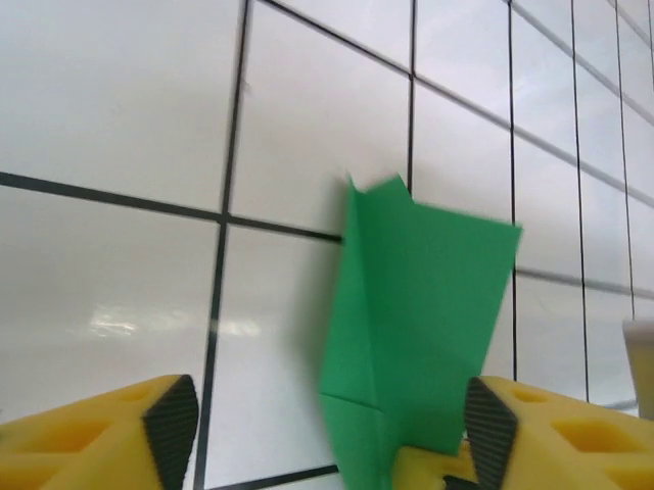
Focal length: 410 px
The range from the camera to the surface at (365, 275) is 18.7 cm.
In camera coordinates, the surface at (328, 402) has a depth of 17.1 cm.
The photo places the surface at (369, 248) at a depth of 18.6 cm.
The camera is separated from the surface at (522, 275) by 27.3 cm.
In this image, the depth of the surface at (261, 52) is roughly 17.3 cm.
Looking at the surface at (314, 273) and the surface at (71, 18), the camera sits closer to the surface at (71, 18).
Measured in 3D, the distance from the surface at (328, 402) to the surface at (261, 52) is 15.2 cm.
